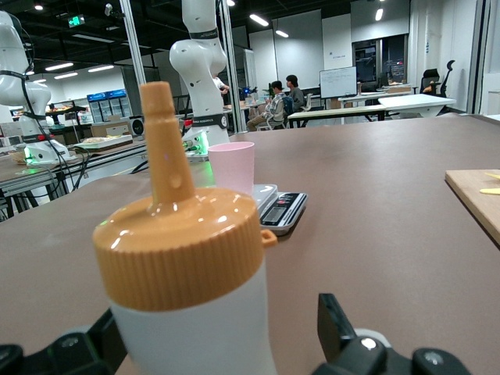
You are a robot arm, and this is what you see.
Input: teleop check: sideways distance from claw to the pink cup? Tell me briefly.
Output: Should be 0.7 in left.
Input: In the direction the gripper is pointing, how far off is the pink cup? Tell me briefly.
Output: 11.8 in from the fingertips.
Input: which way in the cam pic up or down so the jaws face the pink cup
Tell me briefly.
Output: Go up.
